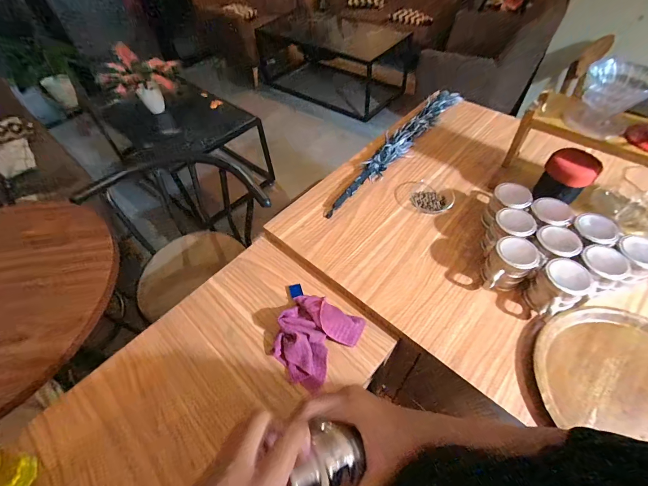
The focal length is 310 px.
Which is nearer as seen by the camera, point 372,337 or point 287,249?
point 372,337

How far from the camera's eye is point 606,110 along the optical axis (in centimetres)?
56.7

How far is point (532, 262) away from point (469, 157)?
41.4 cm

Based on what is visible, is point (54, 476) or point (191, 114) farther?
point (191, 114)

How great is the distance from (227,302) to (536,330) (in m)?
0.596

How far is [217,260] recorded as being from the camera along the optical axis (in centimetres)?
99.2

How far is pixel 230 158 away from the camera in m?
2.140

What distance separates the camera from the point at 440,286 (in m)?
0.623

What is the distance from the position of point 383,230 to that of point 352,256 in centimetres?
10.6

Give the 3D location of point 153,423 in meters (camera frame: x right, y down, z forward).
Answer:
(-0.296, 0.312, 0.538)

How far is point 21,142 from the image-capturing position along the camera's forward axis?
176.8cm

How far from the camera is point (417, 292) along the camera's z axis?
2.029 feet

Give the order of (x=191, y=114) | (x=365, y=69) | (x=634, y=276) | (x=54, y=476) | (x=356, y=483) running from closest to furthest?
1. (x=356, y=483)
2. (x=54, y=476)
3. (x=634, y=276)
4. (x=191, y=114)
5. (x=365, y=69)

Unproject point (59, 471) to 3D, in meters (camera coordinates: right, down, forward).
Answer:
(-0.427, 0.370, 0.503)

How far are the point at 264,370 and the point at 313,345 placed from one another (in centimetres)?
10.0

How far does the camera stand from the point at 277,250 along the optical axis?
28.97 inches

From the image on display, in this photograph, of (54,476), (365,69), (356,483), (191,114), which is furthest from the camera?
(365,69)

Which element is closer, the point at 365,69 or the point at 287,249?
the point at 287,249

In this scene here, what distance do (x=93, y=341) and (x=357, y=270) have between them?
71.6cm

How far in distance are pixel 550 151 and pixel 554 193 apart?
7.37 inches

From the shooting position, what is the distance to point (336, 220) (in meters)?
0.746

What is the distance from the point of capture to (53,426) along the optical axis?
541 millimetres

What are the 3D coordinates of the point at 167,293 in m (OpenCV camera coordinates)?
(-0.472, 0.152, 0.939)
